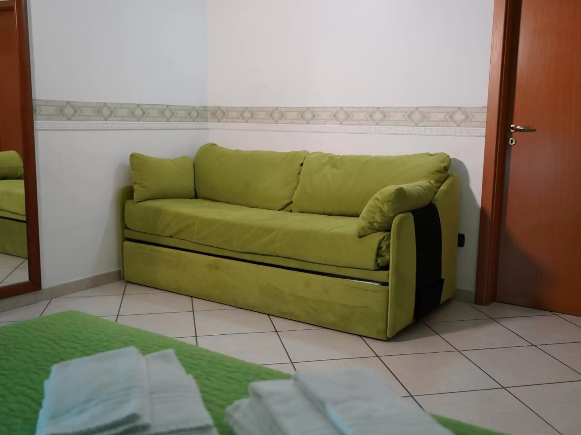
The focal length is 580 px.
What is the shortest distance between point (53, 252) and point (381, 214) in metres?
1.98

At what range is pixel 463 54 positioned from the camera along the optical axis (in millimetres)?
3296

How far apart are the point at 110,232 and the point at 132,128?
2.32ft

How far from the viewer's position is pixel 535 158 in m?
3.23

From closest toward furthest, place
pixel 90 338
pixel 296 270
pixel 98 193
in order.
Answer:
pixel 90 338
pixel 296 270
pixel 98 193

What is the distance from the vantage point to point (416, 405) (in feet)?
3.41

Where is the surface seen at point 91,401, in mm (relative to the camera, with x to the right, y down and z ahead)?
(-341, 316, 997)

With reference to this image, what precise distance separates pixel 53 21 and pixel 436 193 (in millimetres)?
2350

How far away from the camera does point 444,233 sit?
3118 mm

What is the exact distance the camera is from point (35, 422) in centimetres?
105

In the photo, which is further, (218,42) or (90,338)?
(218,42)

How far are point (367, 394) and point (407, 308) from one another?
6.11ft

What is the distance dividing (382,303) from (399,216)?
0.43 m

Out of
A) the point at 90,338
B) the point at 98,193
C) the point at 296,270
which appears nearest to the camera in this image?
the point at 90,338

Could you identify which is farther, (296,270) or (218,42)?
(218,42)

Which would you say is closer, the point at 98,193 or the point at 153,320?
the point at 153,320

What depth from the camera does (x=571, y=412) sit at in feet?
6.88

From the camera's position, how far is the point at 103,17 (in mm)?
3597

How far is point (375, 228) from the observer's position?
2.77 metres

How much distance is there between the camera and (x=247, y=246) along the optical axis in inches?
125

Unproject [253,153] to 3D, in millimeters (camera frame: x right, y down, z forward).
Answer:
(-254, -441, 3945)

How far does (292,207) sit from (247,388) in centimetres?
247

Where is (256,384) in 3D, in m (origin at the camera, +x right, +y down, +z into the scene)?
(-0.06, 0.31, 1.08)
